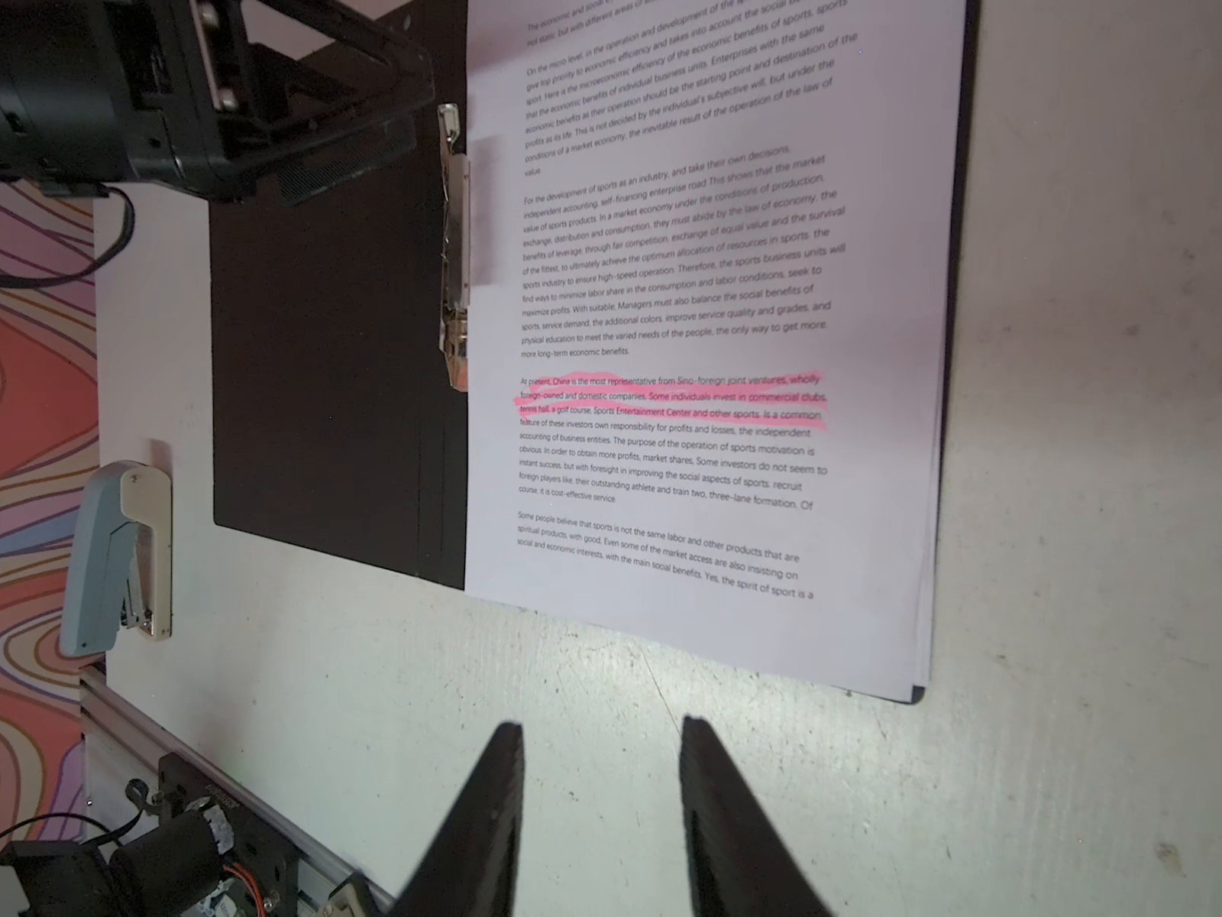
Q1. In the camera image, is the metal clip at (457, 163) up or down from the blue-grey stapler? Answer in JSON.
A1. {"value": "up"}

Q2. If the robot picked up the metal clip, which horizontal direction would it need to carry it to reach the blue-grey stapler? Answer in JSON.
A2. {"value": "left"}

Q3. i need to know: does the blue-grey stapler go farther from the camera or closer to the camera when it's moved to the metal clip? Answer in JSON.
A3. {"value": "closer"}

